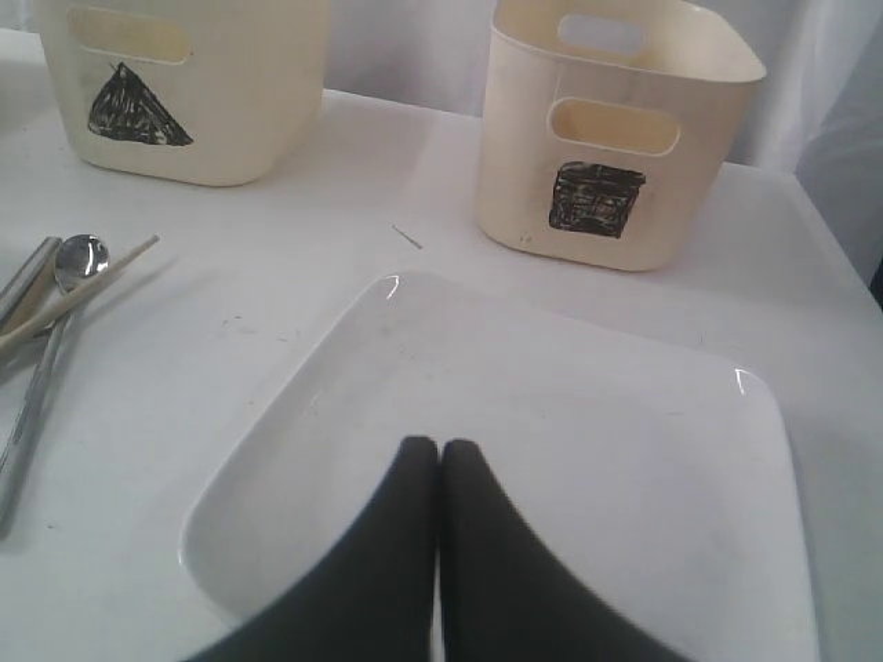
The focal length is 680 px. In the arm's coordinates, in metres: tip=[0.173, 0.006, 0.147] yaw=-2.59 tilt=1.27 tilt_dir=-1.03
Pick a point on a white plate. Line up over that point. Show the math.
White plate: at (580, 414)
Spot straight below the gripper: below the image
Gap right in the image ≈ 0.091 m
Gap up in the image ≈ 0.181 m
Image right, in the arm's axes = (cos(yaw), sin(yaw)) = (cos(-2.59), sin(-2.59)) = (-0.852, -0.524)
Image up, in the arm's axes = (-sin(yaw), cos(yaw)) = (0.524, -0.852)
Move = gap right * image right + gap up * image up = 0.091 * (-0.852, -0.524) + 0.181 * (0.524, -0.852) = (0.017, -0.202) m
Goal = tip + move = (0.173, 0.006) + (0.017, -0.202) = (0.190, -0.196) m
Length of the move = sqrt(0.017^2 + (-0.202)^2) = 0.203 m
Lined up already (within 0.02 m)? 0.203 >= 0.02, so no
